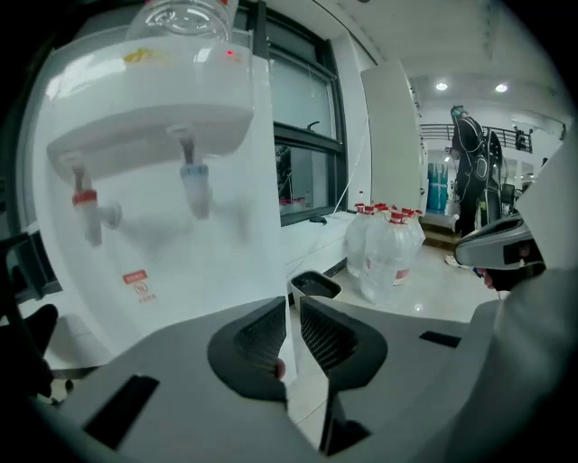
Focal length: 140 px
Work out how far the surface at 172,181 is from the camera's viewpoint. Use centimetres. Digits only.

11.6

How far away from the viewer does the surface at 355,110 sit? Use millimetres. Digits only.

960

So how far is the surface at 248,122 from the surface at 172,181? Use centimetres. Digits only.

10.7

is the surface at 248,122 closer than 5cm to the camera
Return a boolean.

false

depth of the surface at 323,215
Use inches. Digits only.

47.9

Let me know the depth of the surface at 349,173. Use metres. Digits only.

1.229

